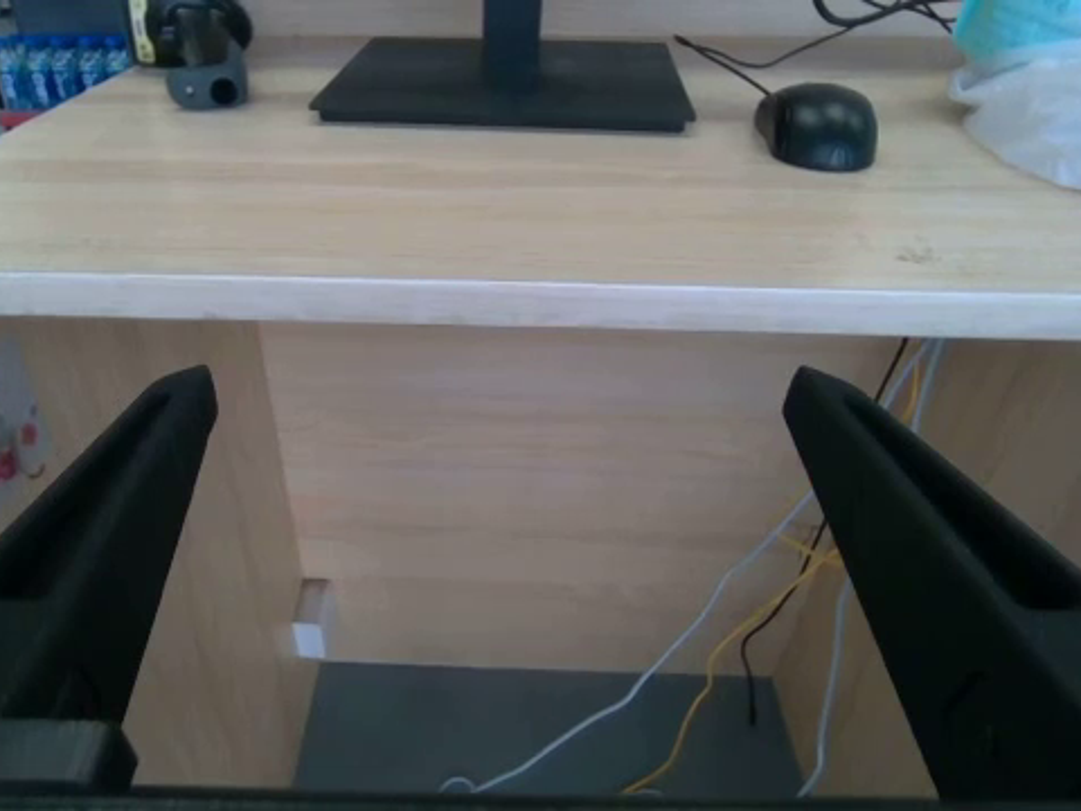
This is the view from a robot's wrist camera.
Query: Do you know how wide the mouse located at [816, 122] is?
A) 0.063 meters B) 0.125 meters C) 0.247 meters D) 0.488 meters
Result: A
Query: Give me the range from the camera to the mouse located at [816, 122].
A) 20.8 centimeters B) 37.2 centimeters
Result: B
